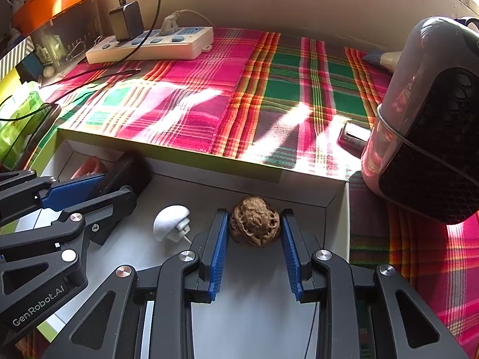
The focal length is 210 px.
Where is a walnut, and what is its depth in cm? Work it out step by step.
Location: (254, 225)
Opposite edges: (229, 221), (279, 221)
Size in the image = 279 − 229 = 50 px
True size ≈ 2.6 cm
Depth = focal length × true size / size in the image = 210 × 2.6 / 50 = 10.9 cm
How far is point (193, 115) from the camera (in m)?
0.19
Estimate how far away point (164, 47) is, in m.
0.25
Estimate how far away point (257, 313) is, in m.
0.10
